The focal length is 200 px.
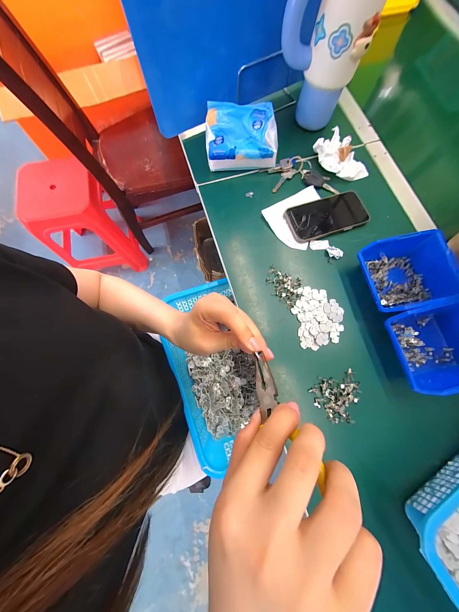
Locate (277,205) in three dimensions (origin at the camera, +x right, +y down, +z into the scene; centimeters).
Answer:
(9.7, -20.5, 41.5)

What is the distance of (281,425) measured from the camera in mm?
138

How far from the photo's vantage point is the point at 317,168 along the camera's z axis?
17.60 inches

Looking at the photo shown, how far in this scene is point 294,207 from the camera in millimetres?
412

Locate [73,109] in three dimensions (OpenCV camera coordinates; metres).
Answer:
(-0.584, -0.737, 0.764)

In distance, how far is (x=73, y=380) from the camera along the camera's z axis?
7.11 inches

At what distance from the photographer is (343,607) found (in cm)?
8.8

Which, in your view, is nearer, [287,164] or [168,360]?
[168,360]

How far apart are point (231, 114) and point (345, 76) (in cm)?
22.2

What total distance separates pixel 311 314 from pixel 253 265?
0.140 meters

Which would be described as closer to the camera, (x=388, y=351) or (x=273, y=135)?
(x=388, y=351)

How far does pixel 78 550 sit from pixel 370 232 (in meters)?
0.567

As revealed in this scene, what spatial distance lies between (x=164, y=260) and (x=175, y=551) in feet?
4.410

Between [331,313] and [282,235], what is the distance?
17.9 cm

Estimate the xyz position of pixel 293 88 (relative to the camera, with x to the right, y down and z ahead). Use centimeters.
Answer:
(16.0, -54.1, 50.7)

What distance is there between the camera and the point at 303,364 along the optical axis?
0.345m

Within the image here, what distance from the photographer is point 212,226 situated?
40.8cm

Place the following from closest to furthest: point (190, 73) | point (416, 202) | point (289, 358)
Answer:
point (289, 358) → point (190, 73) → point (416, 202)

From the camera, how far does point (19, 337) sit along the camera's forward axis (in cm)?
16.4

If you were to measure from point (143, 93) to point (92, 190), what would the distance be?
0.417 meters

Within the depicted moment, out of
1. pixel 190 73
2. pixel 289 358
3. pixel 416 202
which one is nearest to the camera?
pixel 289 358

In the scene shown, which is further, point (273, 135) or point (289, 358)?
point (273, 135)

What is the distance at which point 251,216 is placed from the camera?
1.348ft
